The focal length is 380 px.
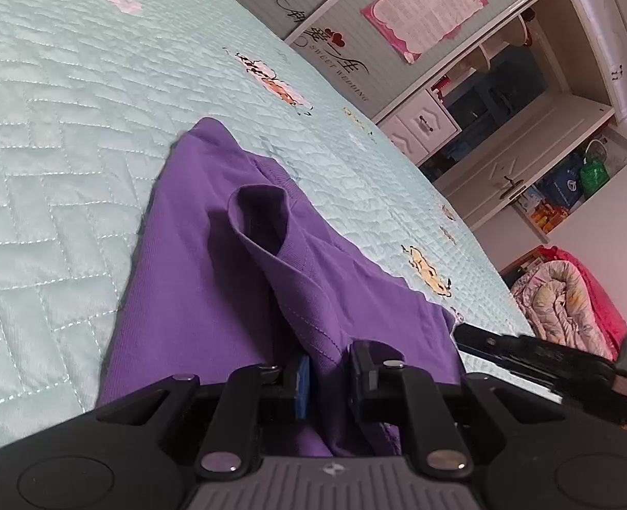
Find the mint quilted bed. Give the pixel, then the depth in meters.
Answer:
[31,113], 0.118 meters

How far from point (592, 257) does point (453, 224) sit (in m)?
1.66

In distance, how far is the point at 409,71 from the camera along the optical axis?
76.11 inches

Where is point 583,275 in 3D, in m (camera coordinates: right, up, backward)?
(1.334, -0.102, -1.548)

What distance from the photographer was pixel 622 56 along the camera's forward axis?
5.937ft

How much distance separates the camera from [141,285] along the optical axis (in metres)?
0.12

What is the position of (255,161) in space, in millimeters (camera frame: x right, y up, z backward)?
(-39, 62, -246)

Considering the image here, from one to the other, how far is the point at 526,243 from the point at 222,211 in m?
2.72

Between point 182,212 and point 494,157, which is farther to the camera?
point 494,157

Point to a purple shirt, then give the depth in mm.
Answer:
[216, 299], 140 mm

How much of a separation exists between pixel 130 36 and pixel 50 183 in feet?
0.64

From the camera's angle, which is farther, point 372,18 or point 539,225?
point 539,225

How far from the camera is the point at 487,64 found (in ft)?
6.81

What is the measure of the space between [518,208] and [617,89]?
1.30m

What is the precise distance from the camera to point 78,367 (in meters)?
0.09

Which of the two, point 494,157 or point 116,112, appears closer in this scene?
point 116,112

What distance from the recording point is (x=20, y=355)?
7.2 cm

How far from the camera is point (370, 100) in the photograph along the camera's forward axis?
2.03m

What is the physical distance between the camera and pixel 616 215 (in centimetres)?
196.7
